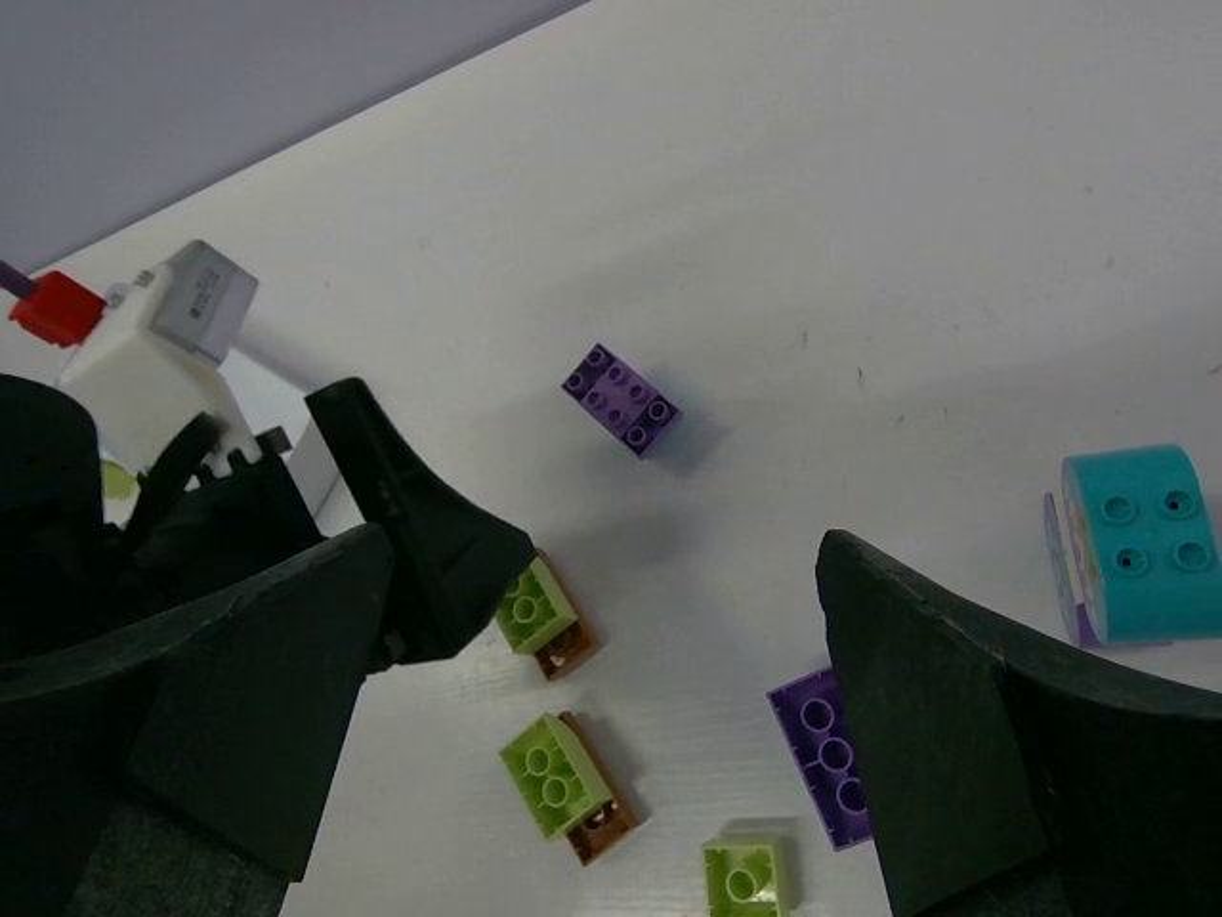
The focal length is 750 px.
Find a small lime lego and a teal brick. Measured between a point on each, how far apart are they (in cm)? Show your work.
Small lime lego: pixel (749, 875), depth: about 31.6 cm
Teal brick: pixel (1142, 541), depth: about 22.8 cm
Offset in the image plane: about 18.6 cm
Depth offset = 31.6 - 22.8 = 8.8 cm
Distance = sqrt(offset in the image plane^2 + depth offset^2) = sqrt(18.6^2 + 8.8^2) = 20.6 cm
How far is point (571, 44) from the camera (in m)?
0.505
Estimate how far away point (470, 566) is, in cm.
28.0
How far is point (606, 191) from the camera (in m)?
0.462
